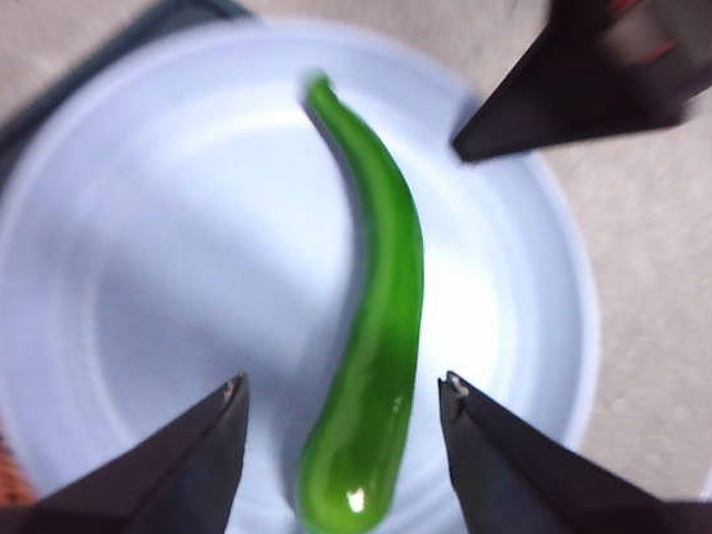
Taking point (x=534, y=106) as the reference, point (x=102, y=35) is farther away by 145 mm.
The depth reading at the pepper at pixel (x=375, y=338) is 220 mm.
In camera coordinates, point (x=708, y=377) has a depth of 335 mm.
